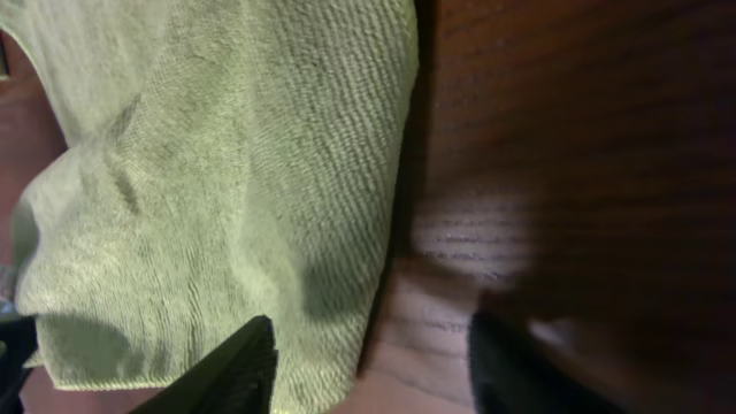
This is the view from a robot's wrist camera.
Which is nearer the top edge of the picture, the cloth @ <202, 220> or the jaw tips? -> the cloth @ <202, 220>
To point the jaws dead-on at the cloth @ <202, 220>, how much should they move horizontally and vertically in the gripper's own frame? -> left 6.4 centimetres, then up 0.5 centimetres
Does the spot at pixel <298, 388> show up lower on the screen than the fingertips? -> yes
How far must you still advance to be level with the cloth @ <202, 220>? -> about 5.9 centimetres
